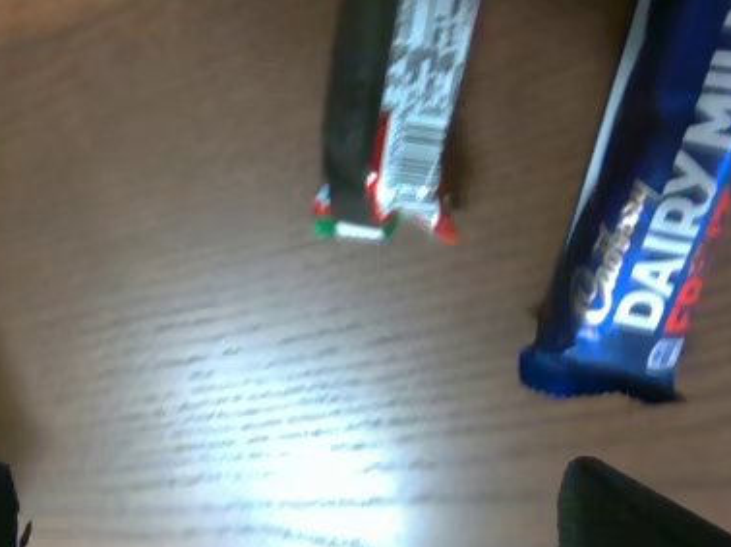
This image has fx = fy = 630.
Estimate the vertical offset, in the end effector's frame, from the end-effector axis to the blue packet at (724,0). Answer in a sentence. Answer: Move 2.8 inches up.
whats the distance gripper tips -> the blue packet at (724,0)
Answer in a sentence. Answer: I estimate 4.9 inches.
